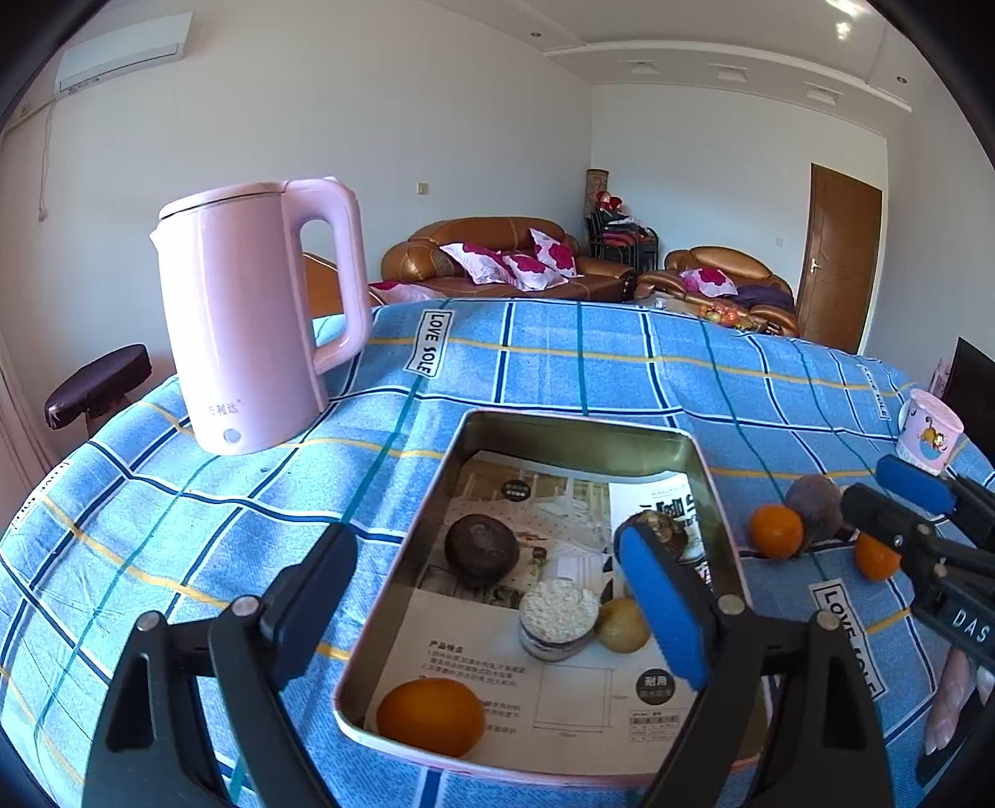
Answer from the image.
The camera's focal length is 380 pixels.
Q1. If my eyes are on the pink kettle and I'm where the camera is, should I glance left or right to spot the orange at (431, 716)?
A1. right

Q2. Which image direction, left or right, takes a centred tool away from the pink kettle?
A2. right

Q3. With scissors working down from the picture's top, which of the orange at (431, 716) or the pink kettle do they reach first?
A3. the pink kettle

